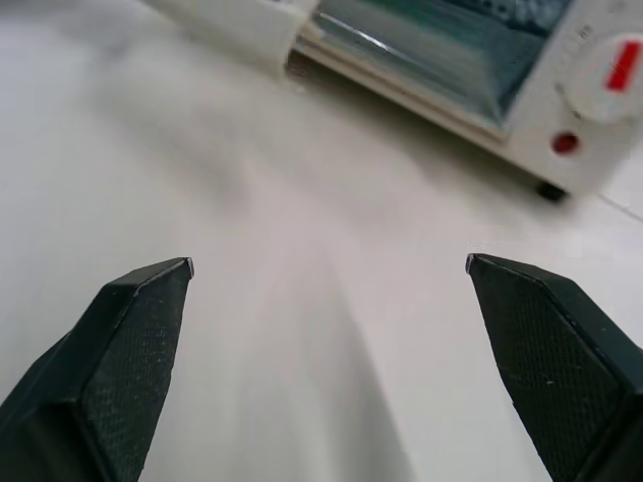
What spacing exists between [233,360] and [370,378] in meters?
0.052

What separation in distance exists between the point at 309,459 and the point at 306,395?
2.1cm

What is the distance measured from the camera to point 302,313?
0.167 meters

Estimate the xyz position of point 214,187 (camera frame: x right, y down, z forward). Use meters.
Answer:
(-0.057, -0.028, 0.212)

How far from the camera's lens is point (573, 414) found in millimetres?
65

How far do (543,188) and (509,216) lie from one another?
0.034 meters

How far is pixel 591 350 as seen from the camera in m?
0.062

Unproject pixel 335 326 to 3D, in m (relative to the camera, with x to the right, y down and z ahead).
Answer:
(0.006, 0.035, 0.165)

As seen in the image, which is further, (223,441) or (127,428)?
(223,441)

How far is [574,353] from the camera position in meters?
0.065

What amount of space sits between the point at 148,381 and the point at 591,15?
251 millimetres

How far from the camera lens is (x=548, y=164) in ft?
0.752

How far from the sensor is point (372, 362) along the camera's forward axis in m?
0.156

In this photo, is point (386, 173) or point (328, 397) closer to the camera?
point (328, 397)

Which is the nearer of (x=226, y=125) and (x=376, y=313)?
(x=376, y=313)

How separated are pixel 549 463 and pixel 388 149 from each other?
0.762ft

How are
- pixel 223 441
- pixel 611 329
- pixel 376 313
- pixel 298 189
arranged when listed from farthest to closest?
pixel 298 189 > pixel 376 313 > pixel 223 441 > pixel 611 329

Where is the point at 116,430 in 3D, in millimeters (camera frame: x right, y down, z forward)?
(-32, 30, 62)

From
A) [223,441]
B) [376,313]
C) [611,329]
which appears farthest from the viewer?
[376,313]

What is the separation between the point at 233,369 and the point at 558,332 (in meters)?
0.108

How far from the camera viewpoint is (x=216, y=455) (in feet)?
0.397

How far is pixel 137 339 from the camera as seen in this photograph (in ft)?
0.232

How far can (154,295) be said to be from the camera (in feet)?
0.259
